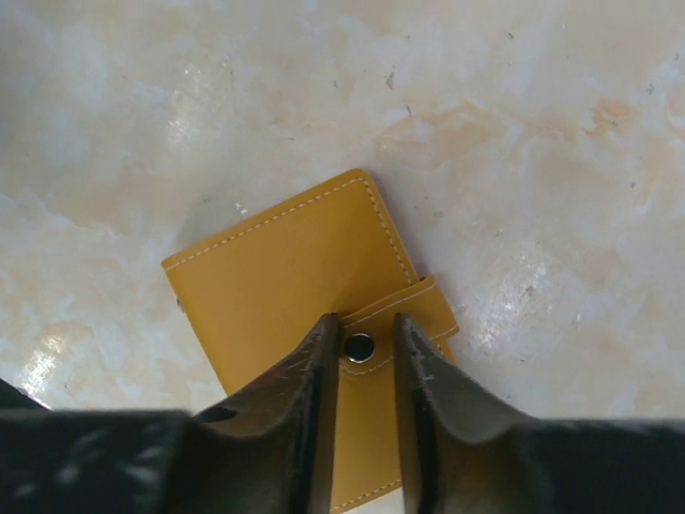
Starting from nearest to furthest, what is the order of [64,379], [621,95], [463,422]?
[463,422]
[621,95]
[64,379]

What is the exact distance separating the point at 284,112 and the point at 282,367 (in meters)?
0.093

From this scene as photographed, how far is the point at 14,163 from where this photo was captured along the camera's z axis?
17.5 cm

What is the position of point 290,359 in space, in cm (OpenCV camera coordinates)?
(-1.1, 2.3, 10.5)

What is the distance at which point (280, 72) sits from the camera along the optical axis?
0.156 m

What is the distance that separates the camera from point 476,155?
0.151 metres

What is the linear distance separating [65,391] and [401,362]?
0.480 ft

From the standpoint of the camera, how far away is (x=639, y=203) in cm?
14.6

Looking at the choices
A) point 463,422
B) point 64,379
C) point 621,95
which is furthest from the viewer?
point 64,379

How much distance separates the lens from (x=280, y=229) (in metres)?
0.152

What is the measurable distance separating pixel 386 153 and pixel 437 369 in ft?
0.274

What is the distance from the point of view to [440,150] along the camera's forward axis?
15.3 cm

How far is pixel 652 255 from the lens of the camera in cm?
14.8

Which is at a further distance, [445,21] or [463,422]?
[445,21]

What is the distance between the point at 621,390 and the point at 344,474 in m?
0.103

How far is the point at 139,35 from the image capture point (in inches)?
6.32

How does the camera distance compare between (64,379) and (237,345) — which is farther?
(64,379)

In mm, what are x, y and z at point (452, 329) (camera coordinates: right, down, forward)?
(37, 24, 151)

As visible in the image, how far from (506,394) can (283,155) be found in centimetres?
11.6

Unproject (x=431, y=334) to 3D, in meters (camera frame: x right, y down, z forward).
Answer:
(0.030, 0.026, 0.151)

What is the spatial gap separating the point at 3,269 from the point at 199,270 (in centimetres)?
8.5

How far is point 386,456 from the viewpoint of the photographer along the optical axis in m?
0.159
